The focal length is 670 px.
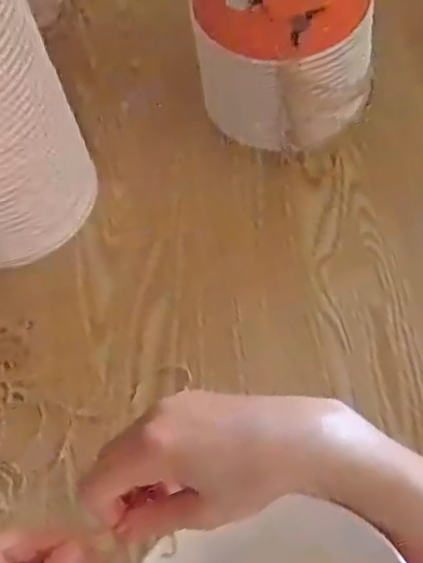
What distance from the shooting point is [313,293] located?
22.64 inches

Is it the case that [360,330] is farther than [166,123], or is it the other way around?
[166,123]

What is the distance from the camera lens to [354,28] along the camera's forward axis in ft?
1.92

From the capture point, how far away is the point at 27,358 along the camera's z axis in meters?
0.57

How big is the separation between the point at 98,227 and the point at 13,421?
197 mm

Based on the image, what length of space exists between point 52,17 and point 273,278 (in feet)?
1.39

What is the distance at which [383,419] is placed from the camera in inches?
20.41

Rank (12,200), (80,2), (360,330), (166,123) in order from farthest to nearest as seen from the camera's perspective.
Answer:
(80,2) → (166,123) → (12,200) → (360,330)

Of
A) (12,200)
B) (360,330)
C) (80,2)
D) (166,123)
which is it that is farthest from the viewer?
(80,2)

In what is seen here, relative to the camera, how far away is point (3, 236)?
61.6 cm

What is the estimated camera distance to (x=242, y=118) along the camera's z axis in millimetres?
639

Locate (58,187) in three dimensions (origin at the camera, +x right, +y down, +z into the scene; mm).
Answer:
(-136, -85, 620)

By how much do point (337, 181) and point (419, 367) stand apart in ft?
0.65

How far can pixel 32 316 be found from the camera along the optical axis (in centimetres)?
59.1

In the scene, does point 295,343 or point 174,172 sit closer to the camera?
point 295,343

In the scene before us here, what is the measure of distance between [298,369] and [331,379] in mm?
29

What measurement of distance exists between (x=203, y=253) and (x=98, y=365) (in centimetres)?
13.9

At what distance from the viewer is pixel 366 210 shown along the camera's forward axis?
617 millimetres

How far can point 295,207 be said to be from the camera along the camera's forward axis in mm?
622

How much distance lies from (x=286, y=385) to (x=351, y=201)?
0.631ft

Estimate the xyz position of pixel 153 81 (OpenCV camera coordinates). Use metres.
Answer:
(-0.060, -0.212, 0.729)

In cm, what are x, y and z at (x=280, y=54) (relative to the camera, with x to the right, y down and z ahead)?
(5.7, -18.6, 55.4)

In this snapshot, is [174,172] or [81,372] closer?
[81,372]
